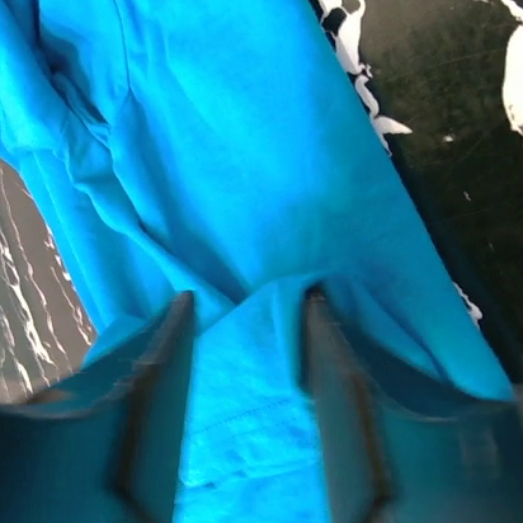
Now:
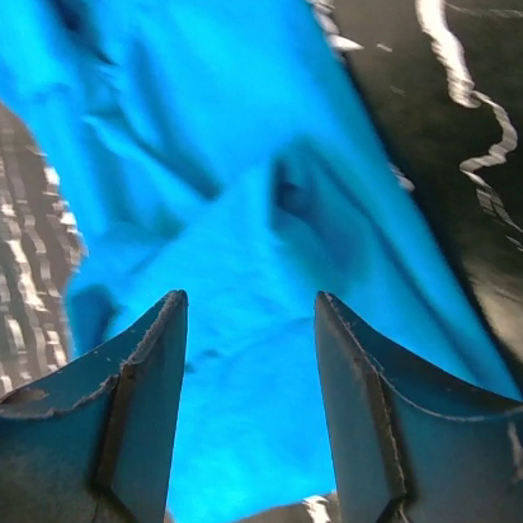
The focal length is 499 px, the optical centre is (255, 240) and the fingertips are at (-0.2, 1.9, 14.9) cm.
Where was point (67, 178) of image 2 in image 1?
[64, 244]
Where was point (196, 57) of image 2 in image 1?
[203, 125]
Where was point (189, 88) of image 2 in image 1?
[196, 160]
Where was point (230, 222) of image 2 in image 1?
[253, 334]
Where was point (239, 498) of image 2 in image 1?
out of view
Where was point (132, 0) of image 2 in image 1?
[125, 49]
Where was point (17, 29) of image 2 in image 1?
out of view
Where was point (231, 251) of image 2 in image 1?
[255, 368]
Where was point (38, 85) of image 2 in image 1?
[21, 143]
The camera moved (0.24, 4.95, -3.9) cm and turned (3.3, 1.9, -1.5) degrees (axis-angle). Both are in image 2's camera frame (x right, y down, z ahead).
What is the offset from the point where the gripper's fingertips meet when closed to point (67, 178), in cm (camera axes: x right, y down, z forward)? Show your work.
Match in image 1: (64, 244)
Lens distortion: small
Without the rotation = (64, 244) rotated by (-3.3, -1.9, 1.5) degrees = (44, 268)
Shift in y = 268 − 178 = 90 px
Pixels from centre = 268 − 240 = 28 px
Depth = (focal length × move down − pixels from centre × move ahead) / shift = (499 × 4.95 − 28 × (-3.9)) / 90 = (2470.05 − (-109.2)) / 90 = 2579.25 / 90 = 28.7 cm
Right of the camera = (x − centre x) × depth / focal length = (67 − 255) × 28.7 / 499 = -10.8 cm
Down from the camera = (y − centre y) × depth / focal length = (178 − 240) × 28.7 / 499 = -3.6 cm
From the fingertips = (right, down, depth) − fingertips = (-10.8, -3.6, 28.7) − (-0.2, 1.9, 14.9) = (-10.6, -5.5, 13.8) cm
Between the fingers? no
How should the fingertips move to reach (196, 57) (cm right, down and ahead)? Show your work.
Match in image 1: (203, 125)
Lens distortion: small
Without the rotation = (203, 125) rotated by (-3.3, -1.9, 1.5) degrees = (190, 153)
Shift in y = 153 − 57 = 96 px
Pixels from centre = 153 − 240 = -87 px
Depth = (focal length × move down − pixels from centre × move ahead) / shift = (499 × 4.95 − (-87) × (-3.9)) / 96 = (2470.05 − 339.3) / 96 = 2130.75 / 96 = 22.2 cm
Right of the camera = (x − centre x) × depth / focal length = (196 − 255) × 22.2 / 499 = -2.6 cm
Down from the camera = (y − centre y) × depth / focal length = (57 − 240) × 22.2 / 499 = -8.1 cm
From the fingertips = (right, down, depth) − fingertips = (-2.6, -8.1, 22.2) − (-0.2, 1.9, 14.9) = (-2.4, -10.0, 7.3) cm
Between the fingers? no
